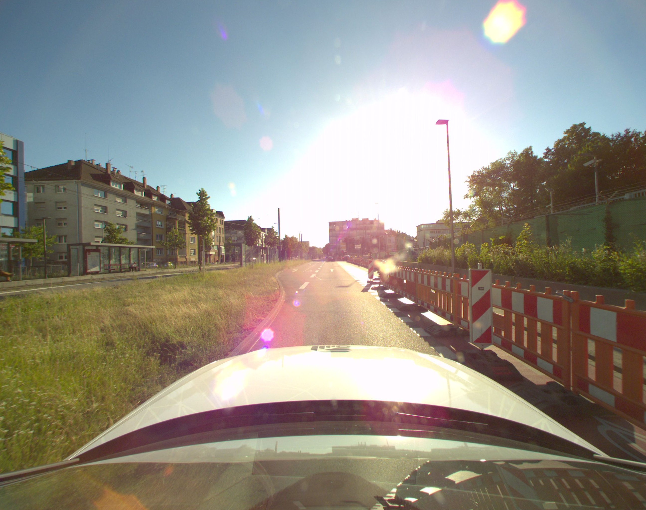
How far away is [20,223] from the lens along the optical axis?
104 ft

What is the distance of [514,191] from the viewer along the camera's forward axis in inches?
1793

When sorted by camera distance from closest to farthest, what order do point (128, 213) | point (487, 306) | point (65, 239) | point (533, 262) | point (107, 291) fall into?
point (487, 306) < point (533, 262) < point (107, 291) < point (65, 239) < point (128, 213)

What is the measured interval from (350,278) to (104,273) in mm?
23867

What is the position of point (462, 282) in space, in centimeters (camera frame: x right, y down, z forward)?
(676, 143, 1214)

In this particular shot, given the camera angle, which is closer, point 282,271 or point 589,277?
point 589,277

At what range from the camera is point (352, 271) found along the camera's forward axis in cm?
2391

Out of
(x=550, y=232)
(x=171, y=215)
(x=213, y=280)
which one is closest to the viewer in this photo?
(x=550, y=232)

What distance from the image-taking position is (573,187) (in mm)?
26516

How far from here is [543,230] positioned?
10586mm

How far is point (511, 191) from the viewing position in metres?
46.2

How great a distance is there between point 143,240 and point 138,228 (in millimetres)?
2953

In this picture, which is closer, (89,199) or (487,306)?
(487,306)

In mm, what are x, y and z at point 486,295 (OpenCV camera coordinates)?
(2256, 588, 3424)

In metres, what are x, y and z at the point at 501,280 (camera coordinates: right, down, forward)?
(6.11, 0.92, 8.51)

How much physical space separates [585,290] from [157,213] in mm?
70211

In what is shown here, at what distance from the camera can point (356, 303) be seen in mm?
7596

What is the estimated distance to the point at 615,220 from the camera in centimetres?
772

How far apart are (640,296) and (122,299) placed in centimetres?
1308

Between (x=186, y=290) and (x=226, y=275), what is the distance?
7959mm

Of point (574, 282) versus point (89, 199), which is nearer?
point (574, 282)

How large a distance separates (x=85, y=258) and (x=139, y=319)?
2319 cm

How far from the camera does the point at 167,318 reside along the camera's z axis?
17.3 feet
